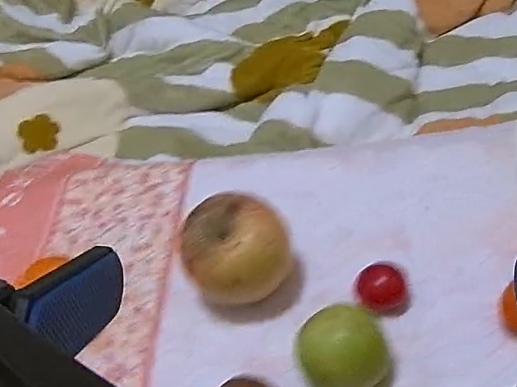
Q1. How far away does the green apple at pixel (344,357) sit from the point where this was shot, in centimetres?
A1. approximately 30.8 cm

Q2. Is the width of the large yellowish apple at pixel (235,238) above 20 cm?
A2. no

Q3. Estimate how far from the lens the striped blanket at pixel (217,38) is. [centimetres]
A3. approximately 99.4 cm

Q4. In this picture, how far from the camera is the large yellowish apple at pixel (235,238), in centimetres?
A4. approximately 36.0 cm

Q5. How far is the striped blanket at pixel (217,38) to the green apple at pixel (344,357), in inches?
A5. approximately 29.6 in

